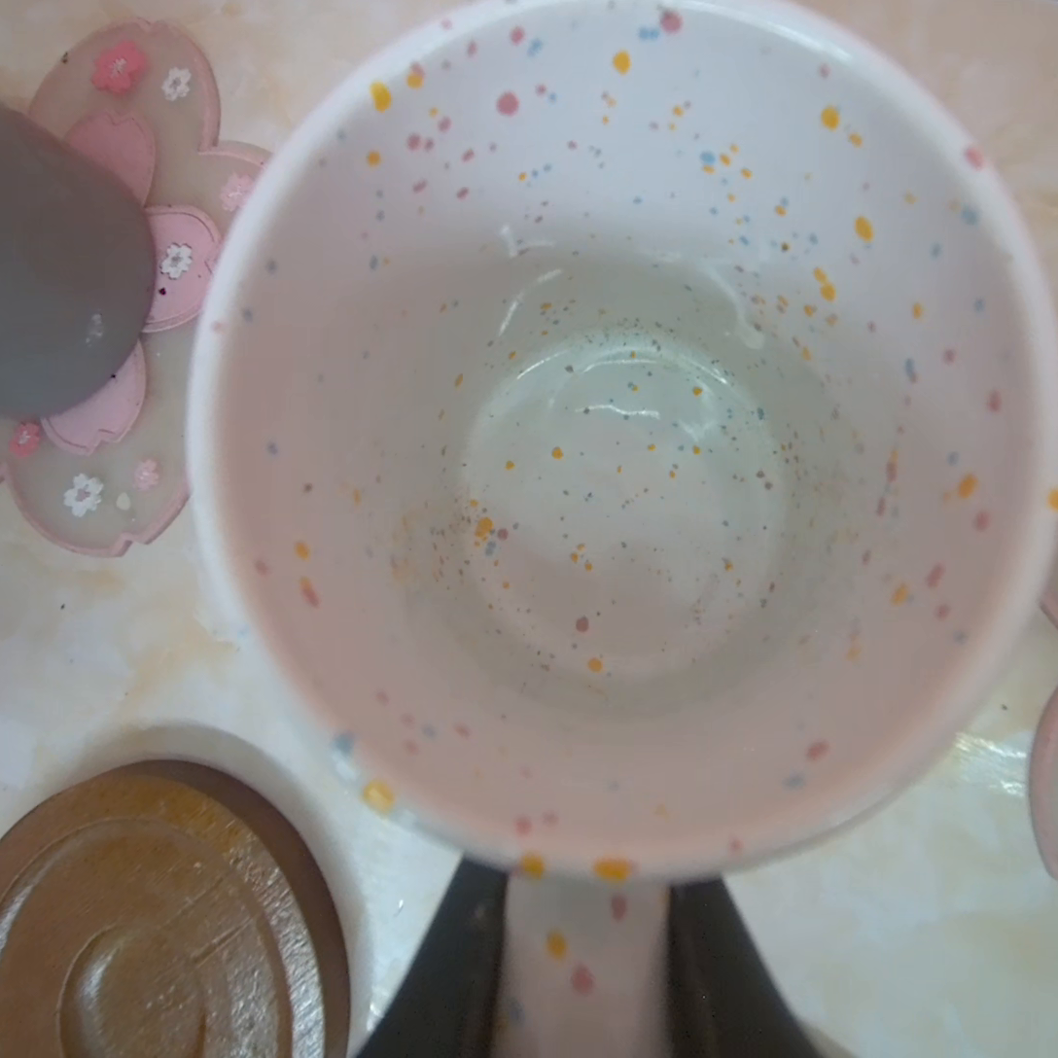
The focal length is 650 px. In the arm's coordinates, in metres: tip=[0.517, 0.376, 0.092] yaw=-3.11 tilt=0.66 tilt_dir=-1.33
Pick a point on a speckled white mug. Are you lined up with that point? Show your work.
Speckled white mug: pixel (626, 379)
Going straight down, the gripper lands at: (572, 822)
Error right in the picture: about 0.005 m
Error up in the picture: about 0.073 m
Picture right, in the arm's axes = (cos(yaw), sin(yaw)) = (cos(-3.11), sin(-3.11)) = (-1.000, -0.032)
Picture up, in the arm's axes = (-sin(yaw), cos(yaw)) = (0.032, -1.000)
Move = error right * picture right + error up * picture up = 0.005 * (-1.000, -0.032) + 0.073 * (0.032, -1.000) = (-0.003, -0.073) m
New position = tip + move = (0.517, 0.376) + (-0.003, -0.073) = (0.514, 0.303) m
Length of the move = sqrt((-0.003)^2 + (-0.073)^2) = 0.073 m
Lined up (within 0.02 m)? 0.073 >= 0.02, so no
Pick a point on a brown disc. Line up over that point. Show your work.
Brown disc: pixel (147, 934)
Going straight down, the gripper lands at: (572, 822)
Error right in the picture: about -0.121 m
Error up in the picture: about -0.051 m
Picture right, in the arm's axes = (cos(yaw), sin(yaw)) = (cos(-3.11), sin(-3.11)) = (-1.000, -0.032)
Picture up, in the arm's axes = (-sin(yaw), cos(yaw)) = (0.032, -1.000)
Move = error right * picture right + error up * picture up = -0.121 * (-1.000, -0.032) + (-0.051) * (0.032, -1.000) = (0.119, 0.055) m
New position = tip + move = (0.517, 0.376) + (0.119, 0.055) = (0.636, 0.431) m
Length of the move = sqrt(0.119^2 + 0.055^2) = 0.131 m
Lined up before the move (within 0.02 m)? 0.131 >= 0.02, so no
